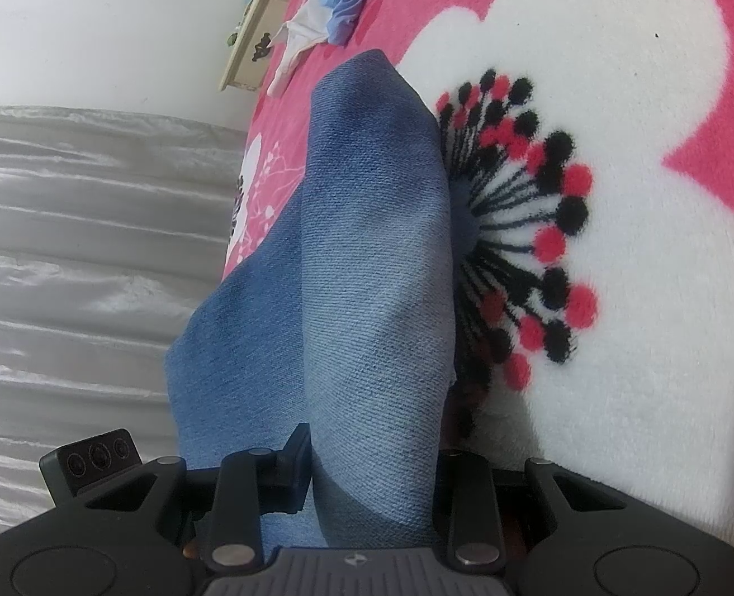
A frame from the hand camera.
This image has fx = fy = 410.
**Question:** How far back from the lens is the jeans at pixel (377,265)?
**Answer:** 3.9 inches

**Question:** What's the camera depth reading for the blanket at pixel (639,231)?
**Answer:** 2.8 inches

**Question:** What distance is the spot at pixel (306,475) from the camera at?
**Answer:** 3.6 inches

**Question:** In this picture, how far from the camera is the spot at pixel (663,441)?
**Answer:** 2.3 inches

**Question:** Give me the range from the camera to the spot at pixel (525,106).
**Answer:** 4.2 inches

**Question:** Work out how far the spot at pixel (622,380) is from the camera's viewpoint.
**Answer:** 2.8 inches

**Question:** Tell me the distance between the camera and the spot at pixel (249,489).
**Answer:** 2.8 inches

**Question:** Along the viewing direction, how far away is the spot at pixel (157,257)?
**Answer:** 49.6 inches

